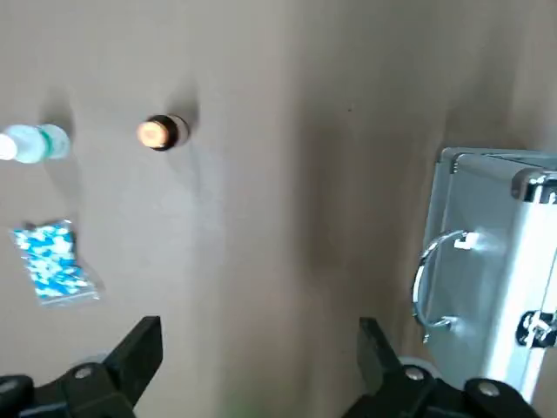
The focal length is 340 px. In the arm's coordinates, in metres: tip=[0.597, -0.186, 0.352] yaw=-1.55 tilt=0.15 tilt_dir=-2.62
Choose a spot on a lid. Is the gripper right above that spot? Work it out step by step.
Lid: at (496, 262)
Where the gripper would land: (260, 186)
Error right in the picture ≈ 0.205 m
Error up in the picture ≈ -0.030 m
Picture right, in the arm's axes = (cos(yaw), sin(yaw)) = (cos(-1.55), sin(-1.55)) = (0.021, -1.000)
Picture up, in the arm's axes = (-sin(yaw), cos(yaw)) = (1.000, 0.021)
Move = error right × picture right + error up × picture up = 0.205 × (0.021, -1.000) + (-0.030) × (1.000, 0.021) = (-0.026, -0.206) m
New position = tip + move = (0.597, -0.186) + (-0.026, -0.206) = (0.571, -0.392) m
Length of the move = √((-0.026)² + (-0.206)²) = 0.208 m
Lined up (within 0.02 m)? 0.208 ≥ 0.02, so no
